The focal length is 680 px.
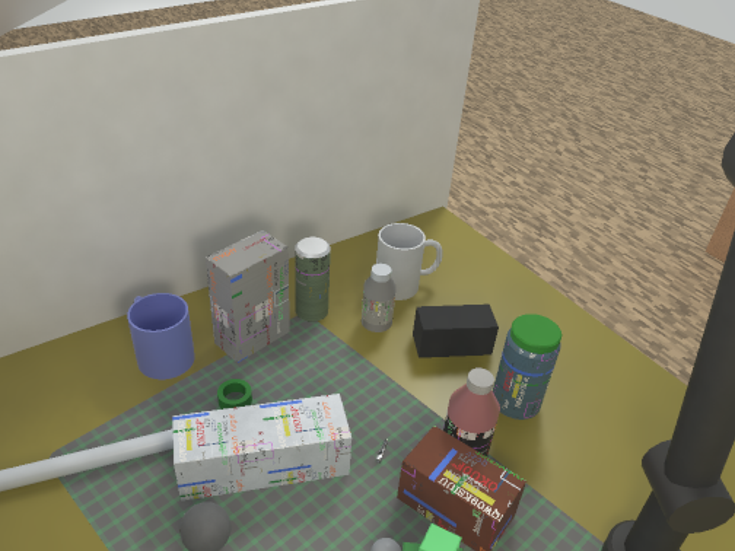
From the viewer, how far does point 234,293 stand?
0.92m

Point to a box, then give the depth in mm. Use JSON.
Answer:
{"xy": [260, 446], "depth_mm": 792}

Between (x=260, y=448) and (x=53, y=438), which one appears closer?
(x=260, y=448)

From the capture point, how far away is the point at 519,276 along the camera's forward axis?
1209 mm

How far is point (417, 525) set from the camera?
809 mm

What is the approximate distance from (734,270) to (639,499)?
0.46 meters

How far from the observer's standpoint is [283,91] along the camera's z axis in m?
1.01

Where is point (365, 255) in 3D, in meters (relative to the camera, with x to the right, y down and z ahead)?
(-0.005, -0.035, 1.229)

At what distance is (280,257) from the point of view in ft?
3.13

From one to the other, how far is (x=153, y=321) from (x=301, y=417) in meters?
0.31

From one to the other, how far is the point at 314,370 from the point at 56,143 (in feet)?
1.53

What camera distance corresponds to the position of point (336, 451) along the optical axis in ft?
2.69

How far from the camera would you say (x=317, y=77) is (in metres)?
1.03

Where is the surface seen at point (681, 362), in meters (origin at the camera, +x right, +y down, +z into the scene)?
(1.016, 0.282, 2.241)

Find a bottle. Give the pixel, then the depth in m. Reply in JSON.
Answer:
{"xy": [474, 411], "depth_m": 0.794}

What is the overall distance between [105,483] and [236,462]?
177 millimetres

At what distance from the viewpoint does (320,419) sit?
0.83 m
